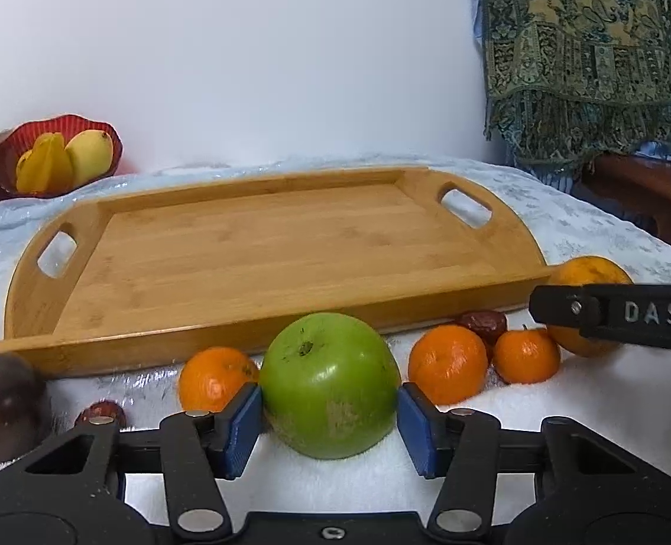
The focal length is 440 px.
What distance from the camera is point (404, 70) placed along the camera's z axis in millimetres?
784

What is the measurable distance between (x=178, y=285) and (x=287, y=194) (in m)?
0.191

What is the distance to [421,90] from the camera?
0.809 metres

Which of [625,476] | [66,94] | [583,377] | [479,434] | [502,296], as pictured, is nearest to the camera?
[625,476]

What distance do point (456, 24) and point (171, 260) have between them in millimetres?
756

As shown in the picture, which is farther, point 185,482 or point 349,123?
point 349,123

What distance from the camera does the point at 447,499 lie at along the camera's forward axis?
0.217 feet

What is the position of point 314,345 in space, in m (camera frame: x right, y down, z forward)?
(-0.007, 0.025, 0.152)

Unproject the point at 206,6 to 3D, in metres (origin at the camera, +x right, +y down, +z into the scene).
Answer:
(-0.226, -0.471, 0.653)

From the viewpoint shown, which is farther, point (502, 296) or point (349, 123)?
point (349, 123)

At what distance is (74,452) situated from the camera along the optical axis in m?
0.079

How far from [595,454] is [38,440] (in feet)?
0.701

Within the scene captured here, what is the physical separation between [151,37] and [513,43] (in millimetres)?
679

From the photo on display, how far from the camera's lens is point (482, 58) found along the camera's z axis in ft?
2.638

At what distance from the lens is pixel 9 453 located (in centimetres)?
14.3

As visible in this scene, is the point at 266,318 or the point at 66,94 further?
the point at 66,94

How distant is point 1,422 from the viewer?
0.467ft

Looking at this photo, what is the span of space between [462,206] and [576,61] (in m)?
0.581

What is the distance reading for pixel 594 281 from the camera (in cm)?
18.7

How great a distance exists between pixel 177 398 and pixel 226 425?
11.0 centimetres

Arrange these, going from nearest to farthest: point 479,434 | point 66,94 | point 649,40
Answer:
point 479,434, point 66,94, point 649,40

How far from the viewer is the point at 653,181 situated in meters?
0.592

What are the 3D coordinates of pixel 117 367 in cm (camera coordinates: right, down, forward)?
(-11.5, 5.0, 20.9)
